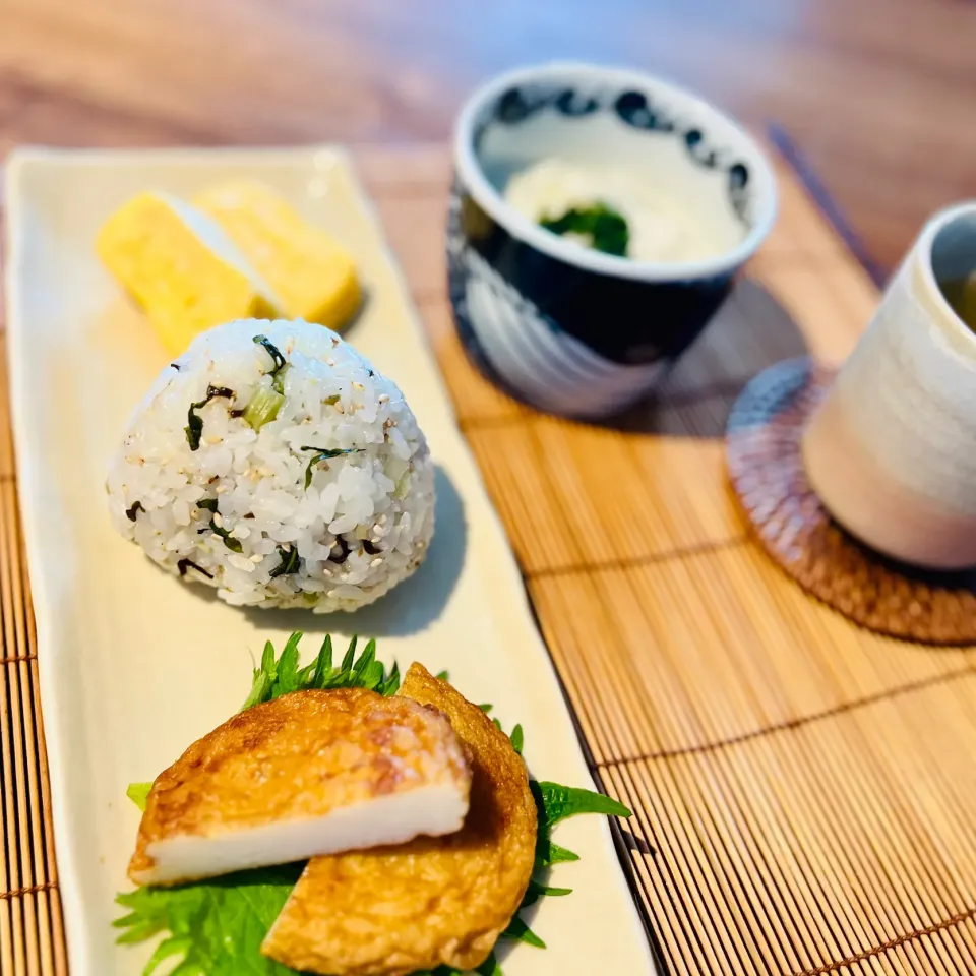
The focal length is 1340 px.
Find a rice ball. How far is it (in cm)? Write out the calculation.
Pixel: (278, 472)
Endpoints: (131, 423), (433, 521)
Span in pixels = √((433 − 131)² + (521 − 423)²) = 318 px
Physical span ≈ 7.0 cm
Distance = focal length × physical span ÷ span in pixels = 1340 × 7.0 ÷ 318 = 29.5 cm
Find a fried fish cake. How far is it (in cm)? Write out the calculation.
Pixel: (303, 786)
Endpoints: (141, 829), (462, 746)
Span in pixels = √((462 − 141)² + (829 − 746)²) = 332 px
Physical span ≈ 6.5 cm
Distance = focal length × physical span ÷ span in pixels = 1340 × 6.5 ÷ 332 = 26.2 cm
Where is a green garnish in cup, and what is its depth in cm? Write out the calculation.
Pixel: (593, 228)
Endpoints: (542, 218), (629, 237)
Span in pixels = √((629 − 542)² + (237 − 218)²) = 89 px
Physical span ≈ 2.5 cm
Distance = focal length × physical span ÷ span in pixels = 1340 × 2.5 ÷ 89 = 37.6 cm
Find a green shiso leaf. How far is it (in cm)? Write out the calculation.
Pixel: (575, 803)
Endpoints: (537, 801), (629, 810)
Span in pixels = √((629 − 537)² + (810 − 801)²) = 92 px
Physical span ≈ 2.0 cm
Distance = focal length × physical span ÷ span in pixels = 1340 × 2.0 ÷ 92 = 29.1 cm
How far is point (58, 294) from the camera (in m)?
0.359
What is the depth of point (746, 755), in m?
0.324
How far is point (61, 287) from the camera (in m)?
0.362
